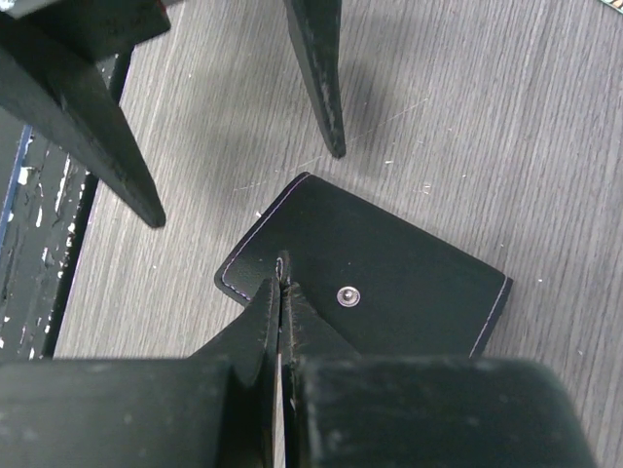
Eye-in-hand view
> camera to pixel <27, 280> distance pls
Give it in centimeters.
26.6
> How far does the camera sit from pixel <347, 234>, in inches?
7.1
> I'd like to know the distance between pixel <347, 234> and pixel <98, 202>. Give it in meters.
0.169
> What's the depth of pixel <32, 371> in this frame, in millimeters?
32
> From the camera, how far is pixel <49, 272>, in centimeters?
26.2
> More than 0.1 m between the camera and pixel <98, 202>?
Yes
